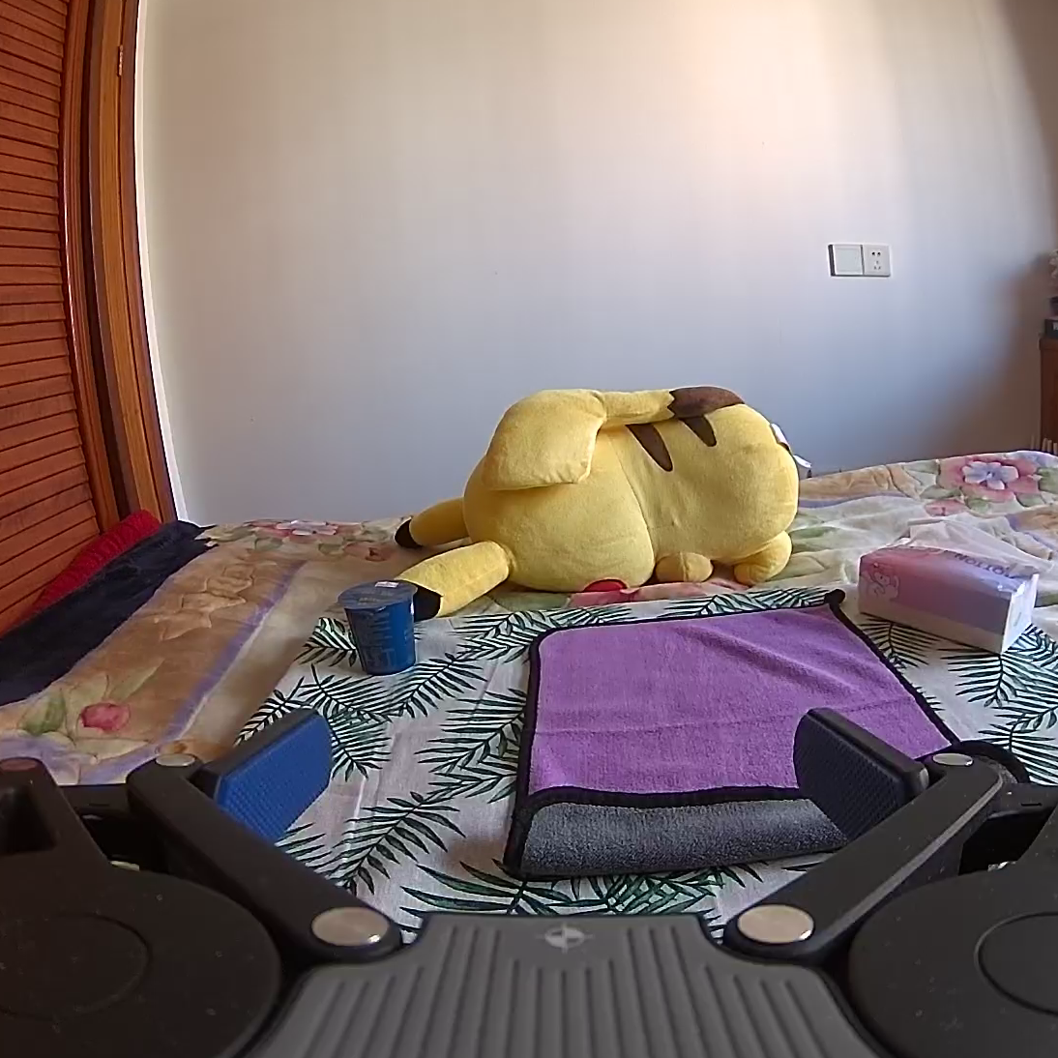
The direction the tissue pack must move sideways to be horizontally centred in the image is left.
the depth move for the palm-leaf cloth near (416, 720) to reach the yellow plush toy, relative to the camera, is farther
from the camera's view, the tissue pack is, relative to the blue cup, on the right.
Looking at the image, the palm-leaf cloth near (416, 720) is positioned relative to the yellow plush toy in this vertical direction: down.
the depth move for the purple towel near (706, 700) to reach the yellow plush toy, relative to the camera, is farther
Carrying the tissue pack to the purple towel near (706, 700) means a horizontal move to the left in the frame.
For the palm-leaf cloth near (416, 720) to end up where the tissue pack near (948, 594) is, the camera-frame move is 44 centimeters to the right, 9 centimeters up and 3 centimeters forward.
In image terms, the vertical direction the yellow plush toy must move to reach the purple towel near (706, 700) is down.
